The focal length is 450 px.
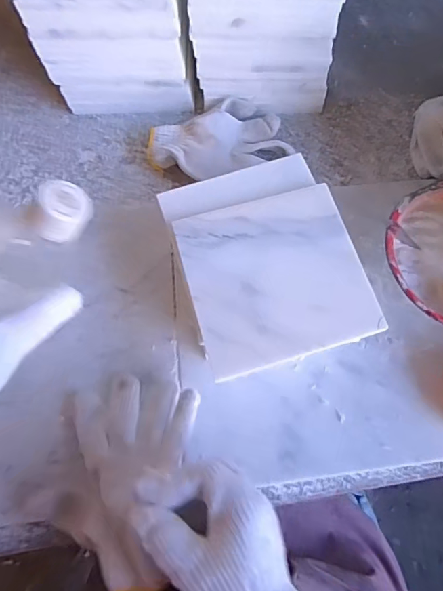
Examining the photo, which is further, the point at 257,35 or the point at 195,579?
the point at 257,35

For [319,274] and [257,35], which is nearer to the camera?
[319,274]

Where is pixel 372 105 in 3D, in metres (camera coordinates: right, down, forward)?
(0.206, -0.255, 0.568)

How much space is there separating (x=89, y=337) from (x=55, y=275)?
0.240 feet

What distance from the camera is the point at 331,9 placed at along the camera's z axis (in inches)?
17.04

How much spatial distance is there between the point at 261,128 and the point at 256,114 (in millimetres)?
27

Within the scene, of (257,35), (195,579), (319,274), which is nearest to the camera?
(195,579)

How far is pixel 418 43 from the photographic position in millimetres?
608

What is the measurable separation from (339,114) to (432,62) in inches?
6.82

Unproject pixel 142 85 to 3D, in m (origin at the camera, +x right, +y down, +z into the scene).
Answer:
(-0.091, -0.260, 0.551)

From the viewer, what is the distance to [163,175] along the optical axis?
544mm

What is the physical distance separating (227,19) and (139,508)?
1.470 feet

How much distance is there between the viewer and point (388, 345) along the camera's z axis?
1.460 ft

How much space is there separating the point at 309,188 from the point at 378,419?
0.231 metres

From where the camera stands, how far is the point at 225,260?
0.404 metres

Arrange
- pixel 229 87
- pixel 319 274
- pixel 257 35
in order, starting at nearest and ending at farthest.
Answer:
pixel 319 274, pixel 257 35, pixel 229 87

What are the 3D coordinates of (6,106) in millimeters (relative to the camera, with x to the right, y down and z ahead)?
(-267, -245, 597)

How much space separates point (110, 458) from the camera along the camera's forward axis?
0.395 meters

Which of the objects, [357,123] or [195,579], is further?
[357,123]

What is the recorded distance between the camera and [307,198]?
1.383 ft

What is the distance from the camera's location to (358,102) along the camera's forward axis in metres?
0.571

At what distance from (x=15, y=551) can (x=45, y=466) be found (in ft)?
0.233

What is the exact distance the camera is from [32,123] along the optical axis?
589 mm
